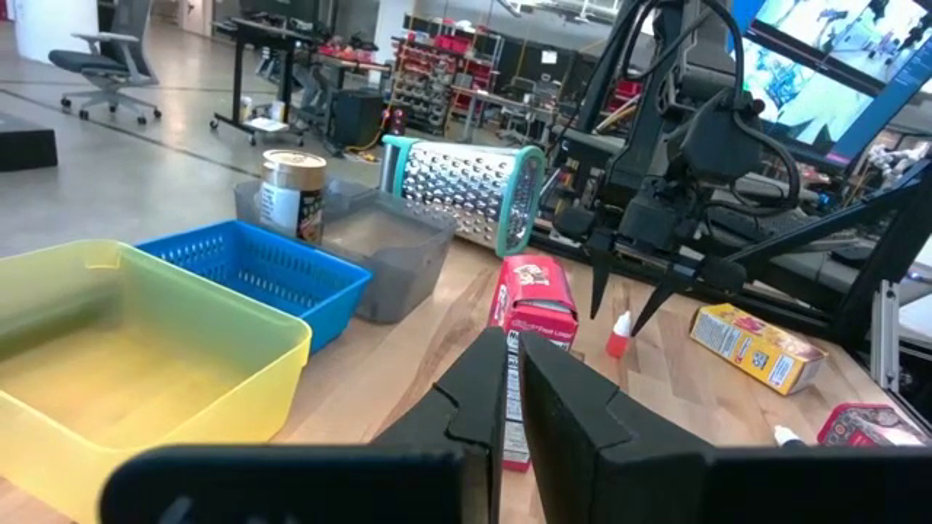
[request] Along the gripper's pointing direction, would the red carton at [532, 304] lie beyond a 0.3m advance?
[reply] no
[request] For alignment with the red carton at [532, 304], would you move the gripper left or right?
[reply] right
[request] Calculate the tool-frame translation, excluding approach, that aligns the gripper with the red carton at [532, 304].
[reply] right: 0.026m / down: 0.061m
